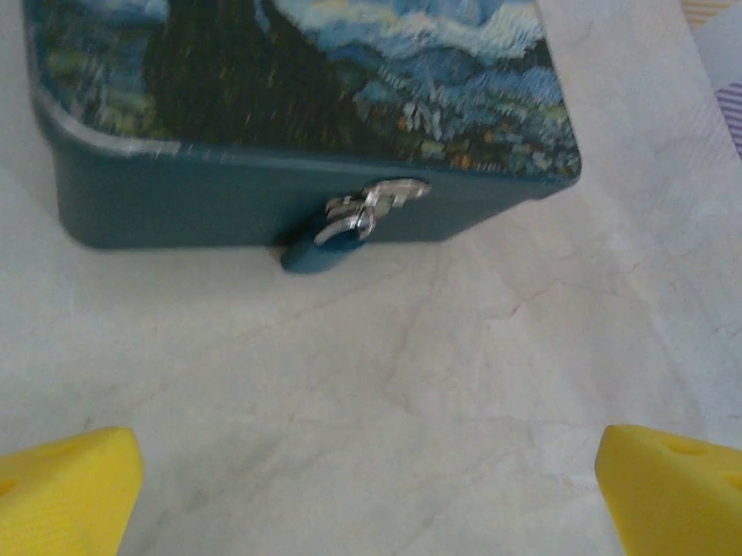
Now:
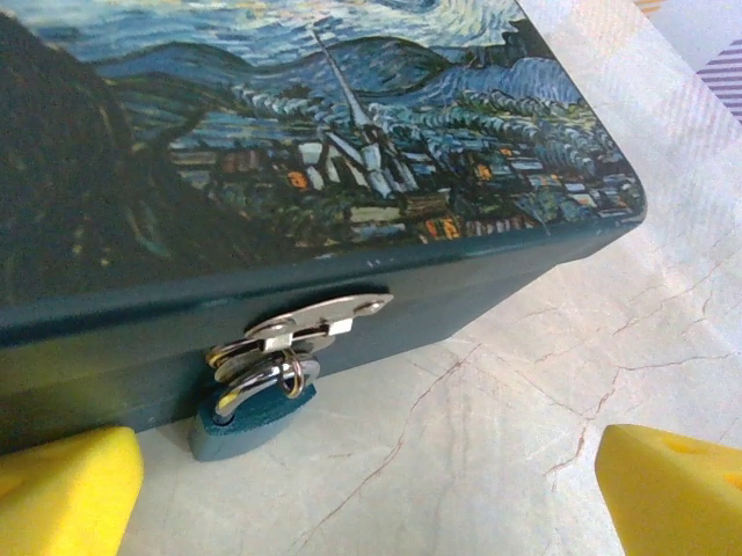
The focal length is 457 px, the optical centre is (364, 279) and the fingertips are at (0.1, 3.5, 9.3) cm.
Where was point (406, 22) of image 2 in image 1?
[467, 34]
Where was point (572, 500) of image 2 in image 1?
[497, 337]
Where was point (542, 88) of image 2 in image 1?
[538, 90]
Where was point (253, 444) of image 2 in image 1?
[322, 266]
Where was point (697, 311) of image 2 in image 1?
[628, 266]
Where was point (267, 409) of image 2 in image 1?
[341, 244]
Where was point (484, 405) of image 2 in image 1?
[460, 267]
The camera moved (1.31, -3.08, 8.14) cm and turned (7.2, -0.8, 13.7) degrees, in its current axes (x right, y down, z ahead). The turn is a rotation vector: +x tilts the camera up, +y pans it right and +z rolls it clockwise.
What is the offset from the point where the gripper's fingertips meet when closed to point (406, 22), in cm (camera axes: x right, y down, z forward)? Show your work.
In image 1: (467, 34)
Lens distortion: too large to triangulate
Estimated depth: about 9.2 cm
Right of the camera = (x - centre x) * depth / focal length = (406 - 364) * 9.2 / 457 = 0.8 cm
Down from the camera = (y - centre y) * depth / focal length = (22 - 279) * 9.2 / 457 = -5.2 cm
From the fingertips = (right, down, depth) - fingertips = (0.8, -5.2, 9.2) - (0.1, 3.5, 9.3) = (0.7, -8.7, -0.1) cm
Is that point where the fingertips would close? no
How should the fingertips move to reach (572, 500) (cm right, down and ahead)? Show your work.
In image 1: (497, 337)
Lens distortion: small
With the camera's turn undone = (497, 337) rotated by (-7.2, 0.8, -13.7) degrees = (524, 361)
Shift in y = 361 - 500 = -139 px
Pixels from centre = 361 - 279 = 82 px
Depth = (focal length * move down - pixels from centre * move ahead) / shift = (457 * (-3.08) - 82 * 8.14) / (-139) = (-1407.56 - 667.48) / (-139) = -2075.04 / (-139) = 14.9 cm
Right of the camera: about 6.9 cm
Down from the camera: about 7.4 cm
From the fingertips = (right, down, depth) - fingertips = (6.9, 7.4, 14.9) - (0.1, 3.5, 9.3) = (6.8, 3.9, 5.6) cm
Is that point where the fingertips would close? no
